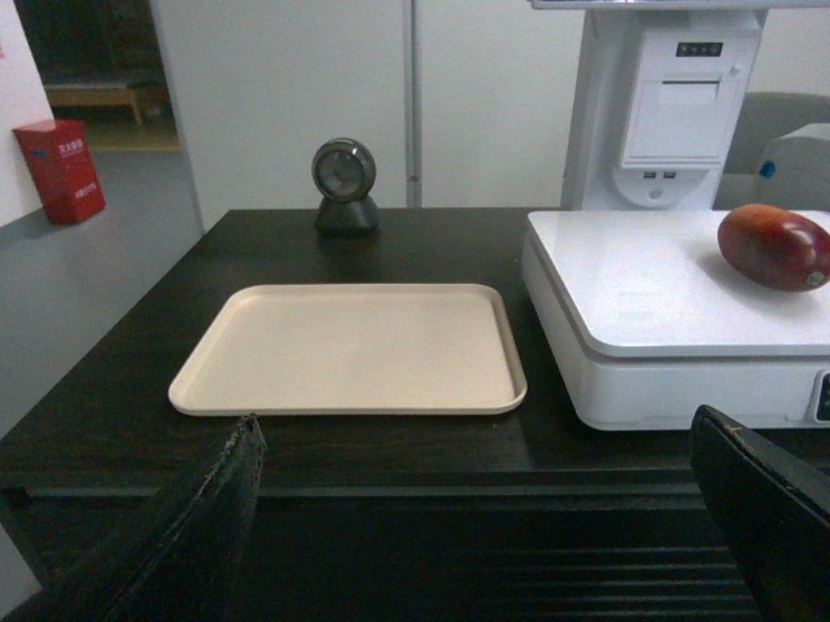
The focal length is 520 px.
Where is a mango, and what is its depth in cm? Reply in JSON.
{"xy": [774, 248], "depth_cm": 39.9}
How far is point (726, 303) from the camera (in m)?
0.406
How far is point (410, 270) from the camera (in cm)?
67.3
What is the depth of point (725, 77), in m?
0.560
